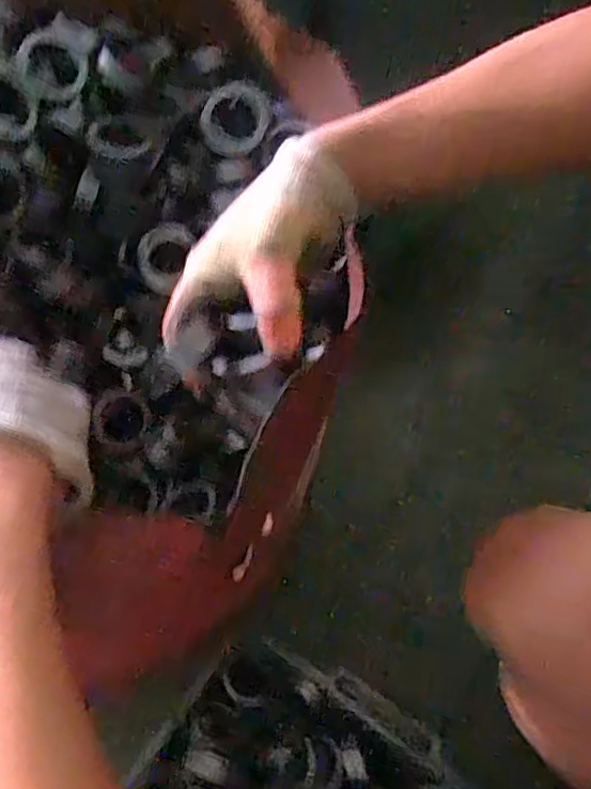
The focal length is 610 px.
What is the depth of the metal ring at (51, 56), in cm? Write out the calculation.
Opposite edges: (57, 19), (57, 104)
Actual span ≈ 7.1 cm
Span in pixels = 104 − 19 = 85 px
Depth = focal length × actual span ÷ span in pixels = 610 × 7.1 ÷ 85 = 51.0 cm
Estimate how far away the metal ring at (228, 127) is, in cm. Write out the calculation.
Opposite edges: (235, 80), (235, 157)
Actual span ≈ 6.7 cm
Span in pixels = 157 − 80 = 77 px
Depth = focal length × actual span ÷ span in pixels = 610 × 6.7 ÷ 77 = 53.1 cm
